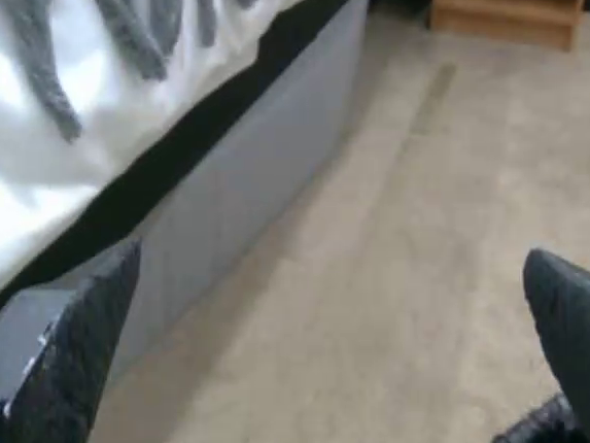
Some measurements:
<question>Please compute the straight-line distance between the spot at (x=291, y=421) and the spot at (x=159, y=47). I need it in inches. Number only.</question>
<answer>14.8</answer>
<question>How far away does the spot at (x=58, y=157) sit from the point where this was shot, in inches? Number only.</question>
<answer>13.4</answer>
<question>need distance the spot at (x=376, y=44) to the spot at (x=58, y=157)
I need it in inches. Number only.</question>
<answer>49.4</answer>
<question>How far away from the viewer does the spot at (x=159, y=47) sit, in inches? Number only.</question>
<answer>15.7</answer>
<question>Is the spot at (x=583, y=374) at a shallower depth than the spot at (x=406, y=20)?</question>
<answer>yes</answer>
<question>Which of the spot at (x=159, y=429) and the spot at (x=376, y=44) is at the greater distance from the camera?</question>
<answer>spot at (x=376, y=44)</answer>
